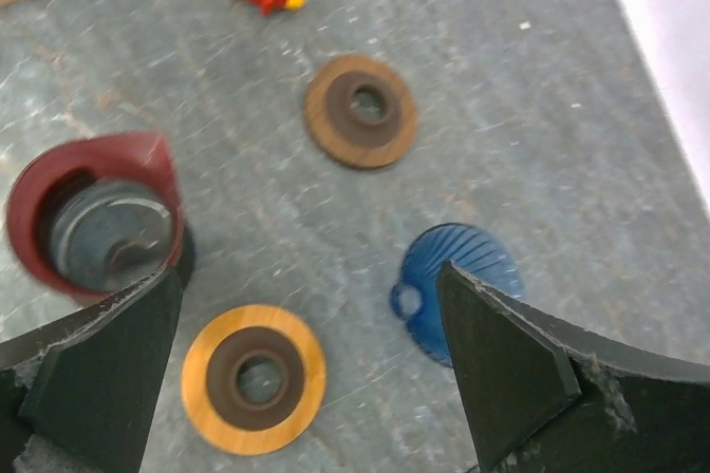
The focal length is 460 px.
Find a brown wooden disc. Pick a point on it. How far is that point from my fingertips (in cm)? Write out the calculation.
Where the fingertips would meet: at (307, 275), depth: about 15.0 cm
Brown wooden disc: at (366, 143), depth: about 37.3 cm
Ahead = object depth - fingertip depth = 37.3 - 15.0 = 22.3 cm
Right of the fingertips: about 4.5 cm
Down from the fingertips: about -8.3 cm
Distance = sqrt(ahead^2 + right^2 + down^2) = sqrt(22.3^2 + 4.5^2 + (-8.3)^2) = 24.2 cm
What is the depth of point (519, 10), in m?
0.472
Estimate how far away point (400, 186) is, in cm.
39.1
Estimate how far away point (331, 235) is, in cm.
36.4
